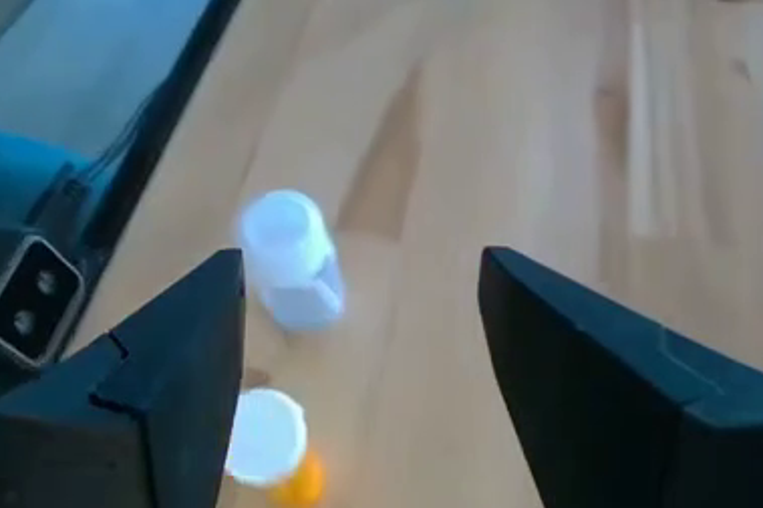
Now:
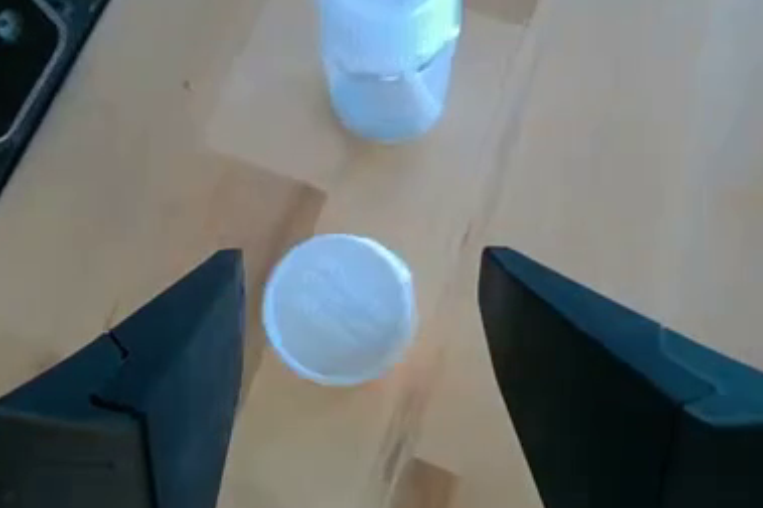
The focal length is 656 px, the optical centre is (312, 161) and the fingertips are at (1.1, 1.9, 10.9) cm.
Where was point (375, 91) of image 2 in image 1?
[290, 298]
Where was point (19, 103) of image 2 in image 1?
[52, 335]
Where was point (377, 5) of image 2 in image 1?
[278, 245]
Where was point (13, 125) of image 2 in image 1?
[47, 352]
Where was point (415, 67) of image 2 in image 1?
[311, 279]
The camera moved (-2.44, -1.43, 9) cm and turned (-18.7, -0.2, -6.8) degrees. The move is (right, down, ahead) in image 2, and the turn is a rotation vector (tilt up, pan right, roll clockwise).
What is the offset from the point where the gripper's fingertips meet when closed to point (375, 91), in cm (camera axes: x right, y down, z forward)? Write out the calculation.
In image 1: (290, 298)
Lens distortion: small
Without the rotation = (290, 298) rotated by (18.7, 0.2, 6.8) degrees = (289, 79)
Disparity in x = 289 - 375 = -86 px
Pixels from centre = 289 - 312 = -23 px
Depth = (focal length · move right - pixels from centre · move ahead) / disparity = (656 · (-2.44) - (-23) · 9) / (-86) = (-1600.64 - (-207)) / (-86) = -1393.64 / (-86) = 16.2 cm
Right of the camera = (x - centre x) · depth / focal length = (375 - 312) · 16.2 / 656 = 1.6 cm
Down from the camera = (y - centre y) · depth / focal length = (91 - 161) · 16.2 / 656 = -1.7 cm
From the fingertips = (right, down, depth) - fingertips = (1.6, -1.7, 16.2) - (1.1, 1.9, 10.9) = (0.5, -3.6, 5.3) cm
Between the fingers? no
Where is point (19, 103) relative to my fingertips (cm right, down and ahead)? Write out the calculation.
In image 1: (52, 335)
Lens distortion: small
Without the rotation = (52, 335) rotated by (18.7, 0.2, 6.8) degrees = (55, 86)
Disparity in x = 55 - 19 = 36 px
Pixels from centre = 55 - 312 = -257 px
Depth = (focal length · move right - pixels from centre · move ahead) / disparity = (656 · (-2.44) - (-257) · 9) / 36 = (-1600.64 - (-2313)) / 36 = 712.36 / 36 = 19.8 cm
Right of the camera = (x - centre x) · depth / focal length = (19 - 312) · 19.8 / 656 = -8.8 cm
Down from the camera = (y - centre y) · depth / focal length = (103 - 161) · 19.8 / 656 = -1.8 cm
From the fingertips = (right, down, depth) - fingertips = (-8.8, -1.8, 19.8) - (1.1, 1.9, 10.9) = (-9.9, -3.7, 8.9) cm
Between the fingers? no
